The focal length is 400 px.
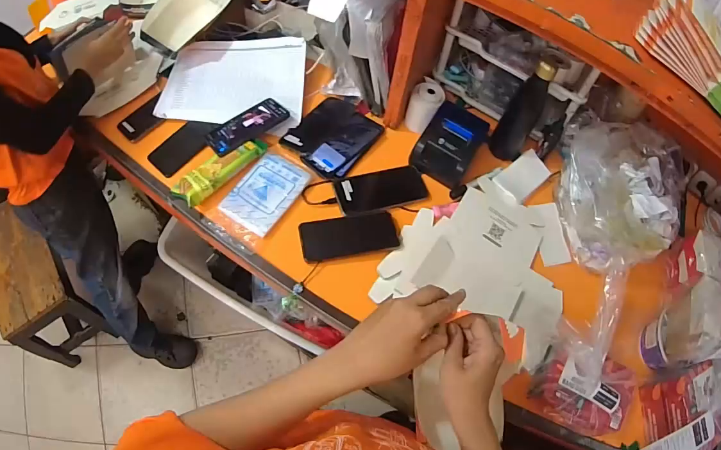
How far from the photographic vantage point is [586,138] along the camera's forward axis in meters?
0.650

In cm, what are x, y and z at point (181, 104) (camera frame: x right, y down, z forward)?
(-37.2, -24.4, 73.4)

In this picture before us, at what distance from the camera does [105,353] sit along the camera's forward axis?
1.234m

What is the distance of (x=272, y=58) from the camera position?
767mm

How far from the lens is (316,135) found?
0.749 meters

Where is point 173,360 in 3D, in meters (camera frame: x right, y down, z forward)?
(-0.632, 0.489, 1.203)

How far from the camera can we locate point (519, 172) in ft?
2.508

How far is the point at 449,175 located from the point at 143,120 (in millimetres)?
640

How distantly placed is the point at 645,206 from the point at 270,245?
63.8 cm

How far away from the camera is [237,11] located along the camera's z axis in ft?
3.030

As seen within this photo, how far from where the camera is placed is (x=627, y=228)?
1.864 feet

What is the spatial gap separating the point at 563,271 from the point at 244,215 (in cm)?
59.0

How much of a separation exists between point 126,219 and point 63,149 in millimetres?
882

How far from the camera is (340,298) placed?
1.993 feet

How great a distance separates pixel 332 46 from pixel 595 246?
0.625 meters

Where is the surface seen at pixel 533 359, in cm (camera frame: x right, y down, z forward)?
(28.0, 22.3, 57.3)

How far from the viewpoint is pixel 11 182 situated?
547 mm

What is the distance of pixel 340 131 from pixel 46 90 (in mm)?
633
